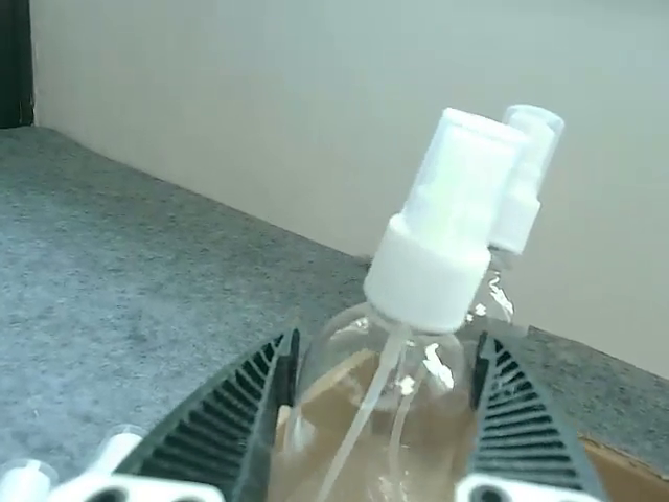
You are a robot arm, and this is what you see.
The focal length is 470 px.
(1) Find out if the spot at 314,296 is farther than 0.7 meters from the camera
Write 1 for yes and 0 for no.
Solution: 0
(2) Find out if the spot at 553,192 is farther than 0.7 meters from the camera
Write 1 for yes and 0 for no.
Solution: 0
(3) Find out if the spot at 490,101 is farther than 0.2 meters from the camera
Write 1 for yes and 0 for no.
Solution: 1
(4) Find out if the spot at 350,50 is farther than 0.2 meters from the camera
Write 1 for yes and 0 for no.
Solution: 1
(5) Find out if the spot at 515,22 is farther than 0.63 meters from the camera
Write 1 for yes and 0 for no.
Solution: 0
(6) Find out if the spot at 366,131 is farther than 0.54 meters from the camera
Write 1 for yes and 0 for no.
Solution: 0
